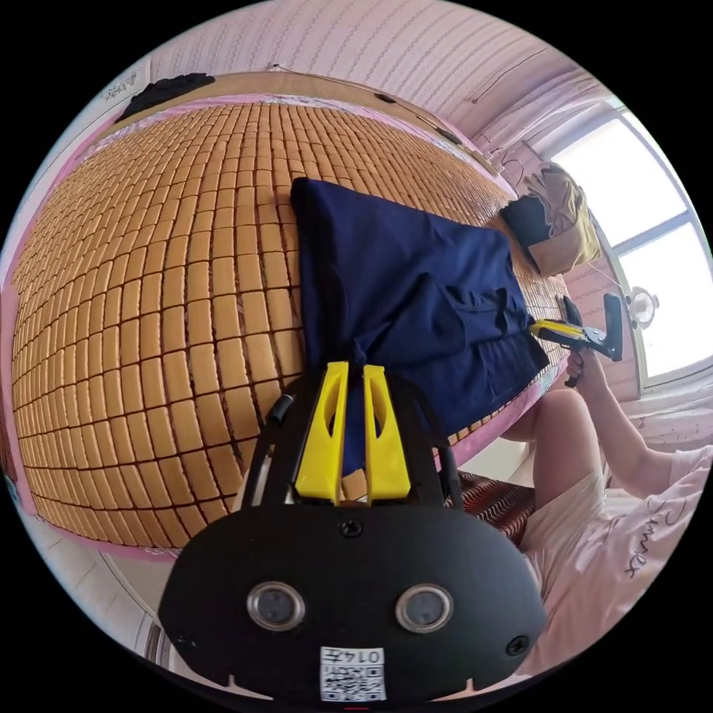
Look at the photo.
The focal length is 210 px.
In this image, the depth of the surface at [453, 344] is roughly 23.1 centimetres.
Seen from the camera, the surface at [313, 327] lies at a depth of 18.1 centimetres.
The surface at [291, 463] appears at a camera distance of 6.6 centimetres.
